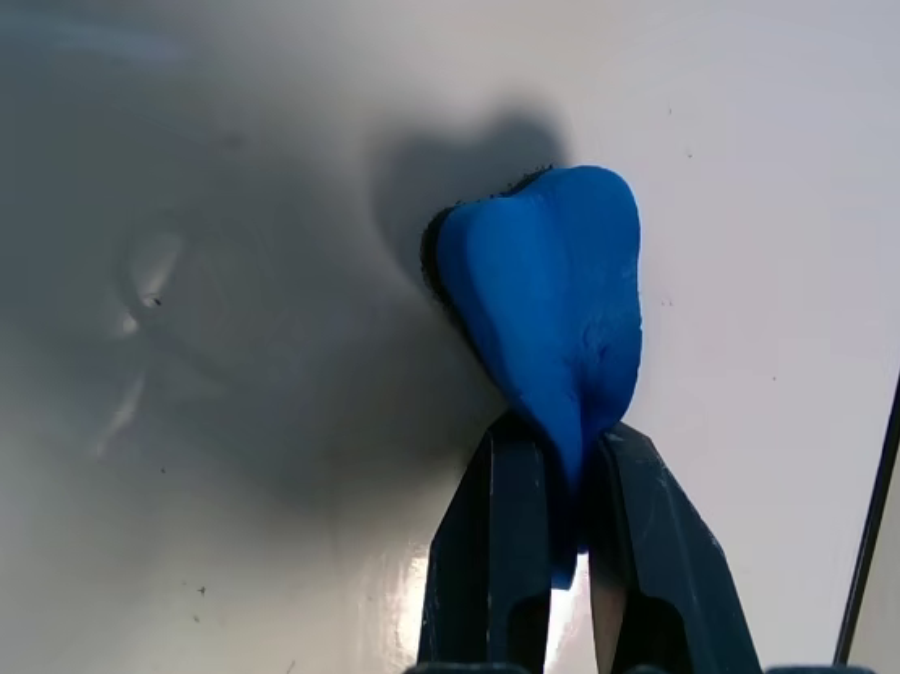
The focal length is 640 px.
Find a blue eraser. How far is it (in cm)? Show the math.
Position in the image: (548, 315)
Opposite edges: (485, 370), (637, 271)
Size in the image = √((637 - 485)² + (370 - 271)²) = 181 px
Real size ≈ 3.2 cm
Depth = focal length · real size / size in the image = 640 · 3.2 / 181 = 11.3 cm
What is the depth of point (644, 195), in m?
0.129
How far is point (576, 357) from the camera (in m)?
0.110
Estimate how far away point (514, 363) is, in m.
0.105
